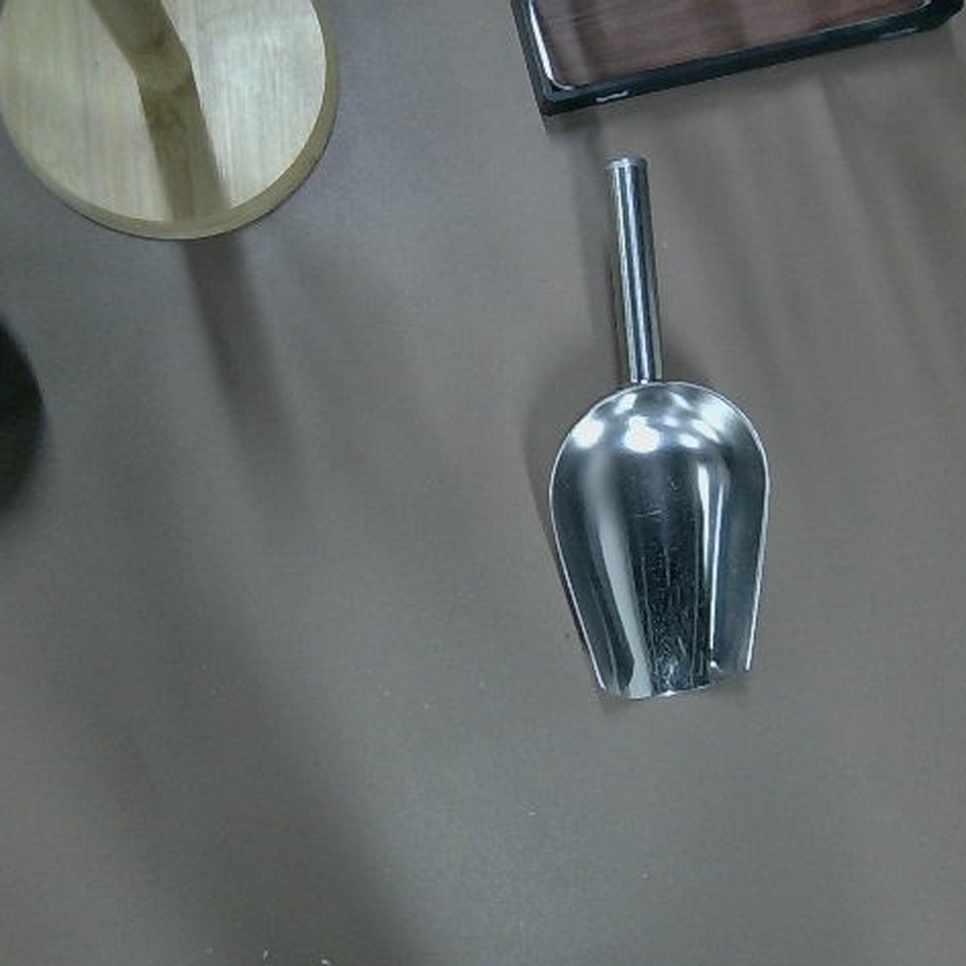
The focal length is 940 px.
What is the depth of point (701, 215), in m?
0.453
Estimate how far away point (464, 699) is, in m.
0.435
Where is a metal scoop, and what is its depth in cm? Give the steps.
Location: (658, 474)
Opposite edges: (574, 427), (752, 427)
Size in the image = 752 - 574 = 178 px
True size ≈ 7.7 cm
Depth = focal length × true size / size in the image = 940 × 7.7 / 178 = 40.7 cm
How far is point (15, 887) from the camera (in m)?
0.412
